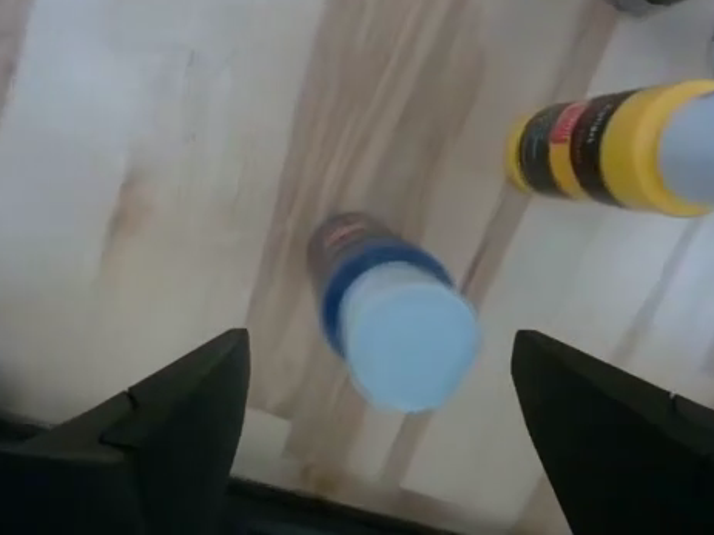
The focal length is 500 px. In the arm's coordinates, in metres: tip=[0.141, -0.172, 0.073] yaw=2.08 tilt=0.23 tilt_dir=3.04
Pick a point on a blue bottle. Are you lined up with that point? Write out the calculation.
Blue bottle: at (394, 319)
Spot straight below the gripper: (394, 350)
Gap right in the picture: about -0.003 m
Gap up in the picture: about 0.011 m
Picture right, in the arm's axes = (cos(yaw), sin(yaw)) = (cos(2.08), sin(2.08)) = (-0.487, 0.873)
Picture up, in the arm's axes = (-sin(yaw), cos(yaw)) = (-0.873, -0.487)
Move = gap right * picture right + gap up * picture up = -0.003 * (-0.487, 0.873) + 0.011 * (-0.873, -0.487) = (-0.008, -0.008) m
Target = tip + move = (0.141, -0.172) + (-0.008, -0.008) = (0.133, -0.180) m
Length of the move = sqrt((-0.008)^2 + (-0.008)^2) = 0.011 m
Lined up (within 0.02 m)? 0.011 < 0.02, so yes
